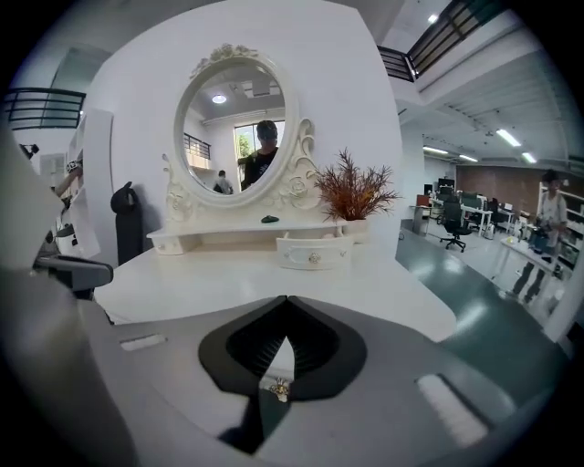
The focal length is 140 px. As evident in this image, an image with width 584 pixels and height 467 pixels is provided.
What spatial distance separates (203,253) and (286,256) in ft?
1.059

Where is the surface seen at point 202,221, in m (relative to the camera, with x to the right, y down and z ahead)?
(-0.362, -0.035, 0.502)

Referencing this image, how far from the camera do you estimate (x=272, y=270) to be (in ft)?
1.070

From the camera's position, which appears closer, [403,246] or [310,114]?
[310,114]

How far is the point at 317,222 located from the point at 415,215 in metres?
3.689

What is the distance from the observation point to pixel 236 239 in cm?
51.2

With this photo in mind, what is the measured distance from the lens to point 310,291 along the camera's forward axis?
24.8 cm

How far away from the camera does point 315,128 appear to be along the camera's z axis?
403 mm

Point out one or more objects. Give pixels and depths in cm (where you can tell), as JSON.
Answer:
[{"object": "dried red plant", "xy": [354, 193], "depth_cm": 35.7}, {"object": "small brass knob", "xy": [278, 389]}, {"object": "small drawer", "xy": [314, 252], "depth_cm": 29.6}]

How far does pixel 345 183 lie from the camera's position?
36.4cm

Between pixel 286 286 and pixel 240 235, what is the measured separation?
1.037 feet

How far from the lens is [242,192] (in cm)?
45.4

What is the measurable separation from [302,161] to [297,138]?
0.262 feet

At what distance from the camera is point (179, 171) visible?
440mm

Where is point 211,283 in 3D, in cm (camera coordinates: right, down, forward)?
(-18.7, 12.5, 28.3)

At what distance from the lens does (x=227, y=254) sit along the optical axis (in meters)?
0.419

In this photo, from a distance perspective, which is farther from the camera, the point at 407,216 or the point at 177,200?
the point at 407,216

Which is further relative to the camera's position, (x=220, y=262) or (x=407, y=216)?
(x=407, y=216)
